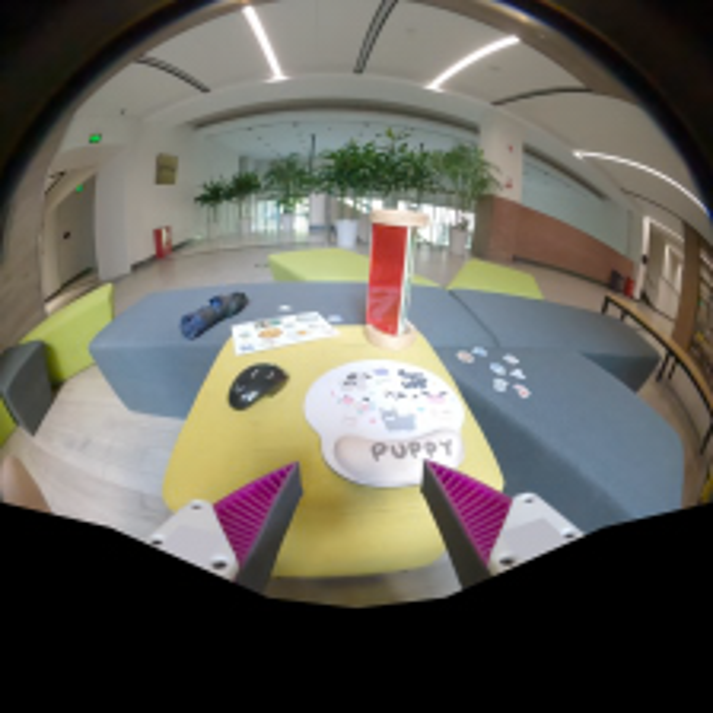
<question>At which pixel can you see the yellow table, and how far away, in centimeters?</question>
<answer>[240, 447], 30.6 centimeters</answer>
<question>Estimate the camera's range to the tall red can.</question>
<answer>Roughly 46.3 centimeters from the viewpoint.</answer>
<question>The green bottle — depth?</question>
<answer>This photo doesn't show any green bottle.</answer>
<question>Length of the straight line joining the white round mat at [386, 415] and the spot at pixel [469, 189]?</question>
<answer>462.1 centimeters</answer>
<question>depth of the spot at pixel [157, 243]</question>
<answer>I'd say 395.4 centimeters.</answer>
<question>How far from the camera would you say the mouse is?</question>
<answer>The depth is 37.2 centimeters.</answer>
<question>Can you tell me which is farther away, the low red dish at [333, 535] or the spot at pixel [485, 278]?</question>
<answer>I can't spot any low red dish.</answer>
<question>What's the camera's distance to the spot at pixel [434, 214]?</question>
<answer>Around 454.3 centimeters.</answer>
